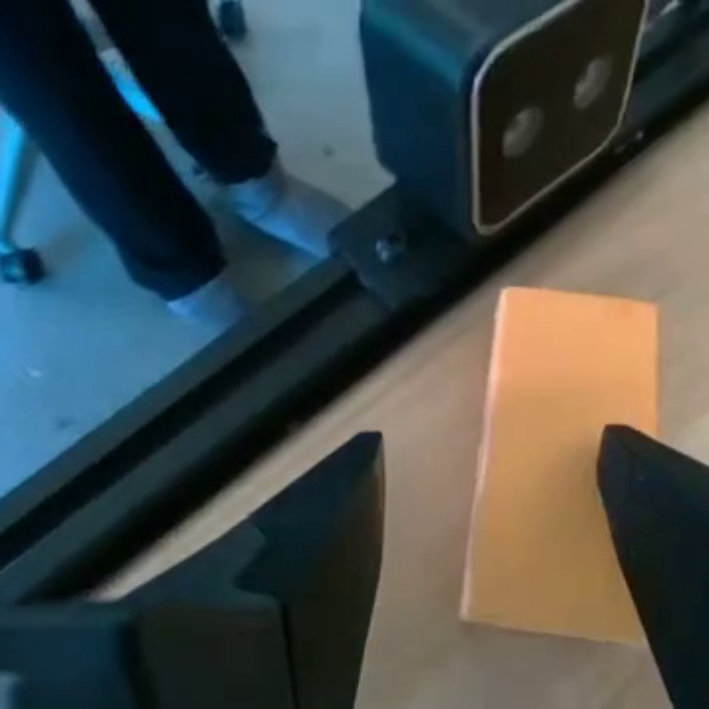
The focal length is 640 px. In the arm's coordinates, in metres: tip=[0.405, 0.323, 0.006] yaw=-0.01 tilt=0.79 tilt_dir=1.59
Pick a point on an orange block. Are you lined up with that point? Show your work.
Orange block: pixel (576, 339)
Going straight down, the gripper lands at: (504, 465)
Gap right in the picture ≈ 0.014 m
Gap up in the picture ≈ 0.023 m
Picture right, in the arm's axes = (cos(yaw), sin(yaw)) = (cos(-0.01), sin(-0.01)) = (1.000, -0.010)
Picture up, in the arm's axes = (-sin(yaw), cos(yaw)) = (0.010, 1.000)
Move = gap right × picture right + gap up × picture up = 0.014 × (1.000, -0.010) + 0.023 × (0.010, 1.000) = (0.014, 0.023) m
New position = tip + move = (0.405, 0.323) + (0.014, 0.023) = (0.419, 0.346) m
Distance to move = √(0.014² + 0.023²) = 0.027 m
Lined up (within 0.02 m)? 0.027 ≥ 0.02, so no
